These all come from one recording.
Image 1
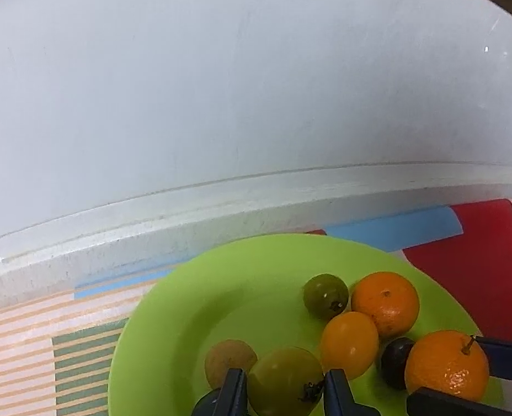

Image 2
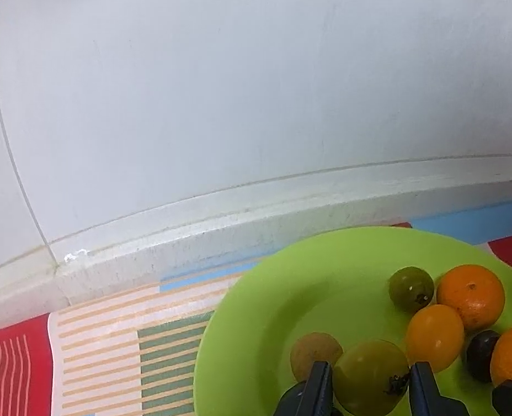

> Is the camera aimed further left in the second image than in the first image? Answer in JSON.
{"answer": "yes"}
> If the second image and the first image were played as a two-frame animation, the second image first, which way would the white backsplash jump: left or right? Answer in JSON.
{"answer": "left"}
